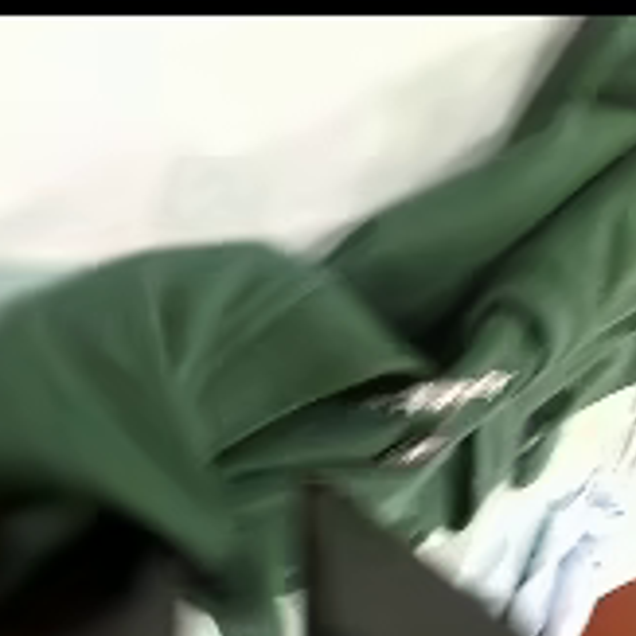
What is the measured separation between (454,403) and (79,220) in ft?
0.394

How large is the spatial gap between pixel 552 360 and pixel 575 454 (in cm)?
43.3

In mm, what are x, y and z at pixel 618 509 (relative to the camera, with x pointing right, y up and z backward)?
(257, -164, -815)

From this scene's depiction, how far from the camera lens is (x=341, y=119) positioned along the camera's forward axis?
0.739 feet

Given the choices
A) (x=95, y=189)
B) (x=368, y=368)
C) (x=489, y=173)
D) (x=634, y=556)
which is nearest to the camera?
(x=95, y=189)

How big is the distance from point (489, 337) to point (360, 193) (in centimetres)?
5.1

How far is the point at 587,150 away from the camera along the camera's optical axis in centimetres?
29.5

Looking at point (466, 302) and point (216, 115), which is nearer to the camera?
point (216, 115)

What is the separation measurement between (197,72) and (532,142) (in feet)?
0.453

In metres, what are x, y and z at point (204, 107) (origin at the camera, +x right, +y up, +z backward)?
(-0.022, 0.041, -0.182)

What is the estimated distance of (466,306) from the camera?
0.858 ft

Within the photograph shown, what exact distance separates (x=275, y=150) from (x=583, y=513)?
603 millimetres

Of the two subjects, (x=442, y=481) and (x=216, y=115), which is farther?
(x=442, y=481)

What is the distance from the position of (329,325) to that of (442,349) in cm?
5.5

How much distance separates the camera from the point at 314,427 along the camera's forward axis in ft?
0.738

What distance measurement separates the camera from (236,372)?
0.665 ft

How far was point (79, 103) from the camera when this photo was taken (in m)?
0.155

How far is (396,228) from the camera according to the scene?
253 mm

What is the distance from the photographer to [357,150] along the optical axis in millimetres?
238

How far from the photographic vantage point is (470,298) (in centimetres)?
26.2

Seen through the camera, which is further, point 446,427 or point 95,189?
point 446,427

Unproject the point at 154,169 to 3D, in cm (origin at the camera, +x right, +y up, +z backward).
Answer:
(-3.1, 2.8, -17.8)

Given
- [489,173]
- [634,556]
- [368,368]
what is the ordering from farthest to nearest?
[634,556]
[489,173]
[368,368]
